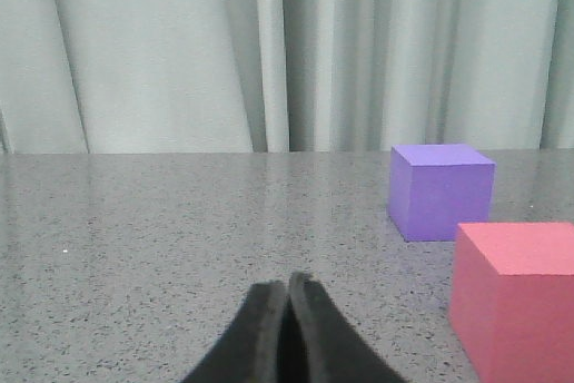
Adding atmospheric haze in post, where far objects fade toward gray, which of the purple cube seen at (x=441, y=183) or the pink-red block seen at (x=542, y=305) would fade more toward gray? the purple cube
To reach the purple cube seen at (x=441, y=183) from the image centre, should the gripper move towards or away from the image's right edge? towards
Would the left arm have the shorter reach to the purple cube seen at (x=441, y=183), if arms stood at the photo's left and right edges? no
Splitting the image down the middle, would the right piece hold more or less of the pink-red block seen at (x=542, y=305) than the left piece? more
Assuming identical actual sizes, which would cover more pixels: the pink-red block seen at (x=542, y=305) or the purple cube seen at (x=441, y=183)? the pink-red block
